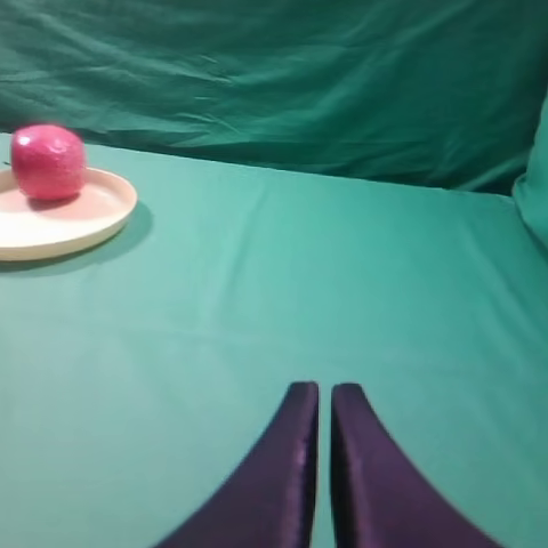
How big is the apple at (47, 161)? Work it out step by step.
Real size ≈ 7.3 cm
Edge pixels: (47, 125), (47, 199)
Apparent size = 199 - 125 = 74 px
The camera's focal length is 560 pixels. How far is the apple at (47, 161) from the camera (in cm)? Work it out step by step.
Depth = focal length · real size / apparent size = 560 · 7.3 / 74 = 55.2 cm
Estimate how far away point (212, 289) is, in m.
0.487
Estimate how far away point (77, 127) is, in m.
0.765
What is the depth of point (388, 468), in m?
0.084
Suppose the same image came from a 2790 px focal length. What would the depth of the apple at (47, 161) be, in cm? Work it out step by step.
Depth = focal length · real size / apparent size = 2790 · 7.3 / 74 = 275.2 cm
